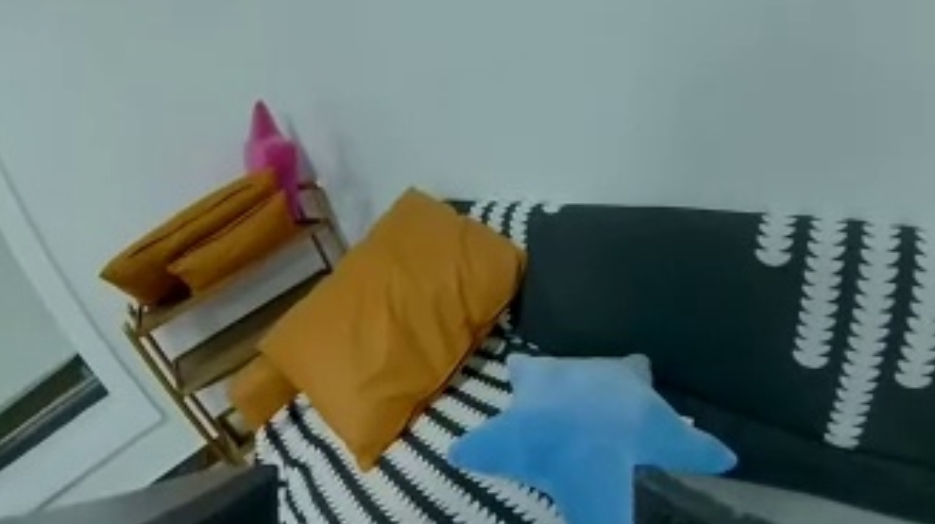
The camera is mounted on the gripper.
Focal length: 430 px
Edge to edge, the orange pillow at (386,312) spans 31.5 centimeters.
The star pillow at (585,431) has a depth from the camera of 46.1 centimeters.
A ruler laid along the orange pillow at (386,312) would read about 46.6 centimeters.
